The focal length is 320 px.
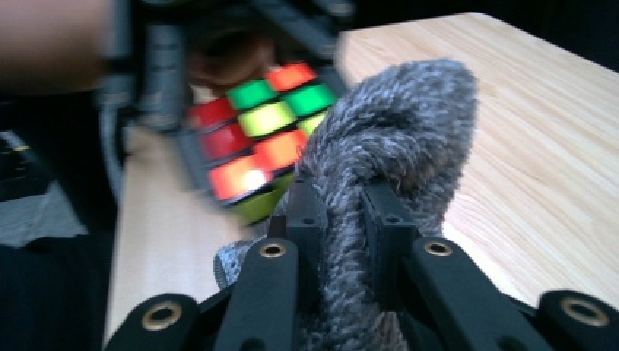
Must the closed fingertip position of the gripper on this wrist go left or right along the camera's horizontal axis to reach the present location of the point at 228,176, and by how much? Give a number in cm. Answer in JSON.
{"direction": "left", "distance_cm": 3.9}

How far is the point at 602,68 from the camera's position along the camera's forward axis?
42.1 cm

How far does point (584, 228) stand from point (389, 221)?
0.847 feet

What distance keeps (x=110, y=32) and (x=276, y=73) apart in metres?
0.07

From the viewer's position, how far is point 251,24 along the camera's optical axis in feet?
0.52

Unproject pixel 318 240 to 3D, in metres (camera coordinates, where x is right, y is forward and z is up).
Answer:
(0.002, 0.075, -0.015)

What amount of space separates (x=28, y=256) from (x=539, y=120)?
512mm

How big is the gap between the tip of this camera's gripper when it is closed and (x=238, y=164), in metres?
0.04

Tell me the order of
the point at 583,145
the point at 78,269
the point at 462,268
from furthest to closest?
1. the point at 583,145
2. the point at 78,269
3. the point at 462,268

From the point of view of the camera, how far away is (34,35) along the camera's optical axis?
0.827 feet

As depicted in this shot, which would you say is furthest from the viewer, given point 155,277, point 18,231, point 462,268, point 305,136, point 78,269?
point 18,231

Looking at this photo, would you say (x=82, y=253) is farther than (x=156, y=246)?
Yes

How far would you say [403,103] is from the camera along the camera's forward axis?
9.1cm

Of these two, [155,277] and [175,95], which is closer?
[175,95]

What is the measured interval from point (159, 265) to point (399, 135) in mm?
207

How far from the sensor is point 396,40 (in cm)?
49.9

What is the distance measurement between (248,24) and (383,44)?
1.257 ft

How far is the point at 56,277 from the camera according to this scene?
264 mm

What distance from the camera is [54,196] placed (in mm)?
1125

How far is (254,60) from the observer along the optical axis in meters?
0.19

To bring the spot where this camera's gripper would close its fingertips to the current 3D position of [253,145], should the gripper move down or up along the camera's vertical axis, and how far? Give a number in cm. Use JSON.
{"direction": "up", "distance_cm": 1.8}

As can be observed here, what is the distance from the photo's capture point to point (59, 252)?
11.84 inches

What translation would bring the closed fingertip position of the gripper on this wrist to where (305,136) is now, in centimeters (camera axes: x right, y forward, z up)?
(-1.0, 0.1, 2.0)

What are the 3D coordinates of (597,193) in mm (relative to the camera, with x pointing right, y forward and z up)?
(245, 268, -16)

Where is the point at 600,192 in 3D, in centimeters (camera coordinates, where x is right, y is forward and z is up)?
(24.8, 26.8, -1.5)

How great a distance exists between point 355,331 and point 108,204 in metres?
0.47

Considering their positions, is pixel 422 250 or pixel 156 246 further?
pixel 156 246
